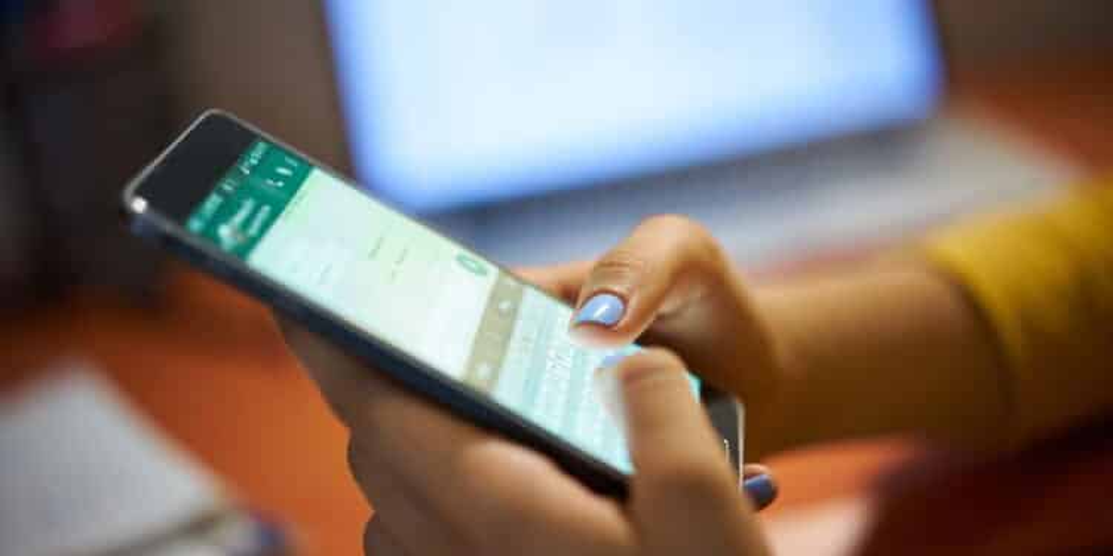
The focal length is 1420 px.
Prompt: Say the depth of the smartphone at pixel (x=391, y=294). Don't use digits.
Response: twenty-nine centimetres

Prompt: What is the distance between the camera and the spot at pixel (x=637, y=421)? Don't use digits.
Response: twenty-eight centimetres

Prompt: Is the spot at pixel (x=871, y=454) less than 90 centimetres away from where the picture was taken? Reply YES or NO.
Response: YES

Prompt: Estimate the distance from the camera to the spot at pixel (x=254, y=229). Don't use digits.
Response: twenty-eight centimetres

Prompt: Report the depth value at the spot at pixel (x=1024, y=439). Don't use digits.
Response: forty-two centimetres

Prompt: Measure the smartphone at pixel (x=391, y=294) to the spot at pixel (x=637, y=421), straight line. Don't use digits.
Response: six centimetres

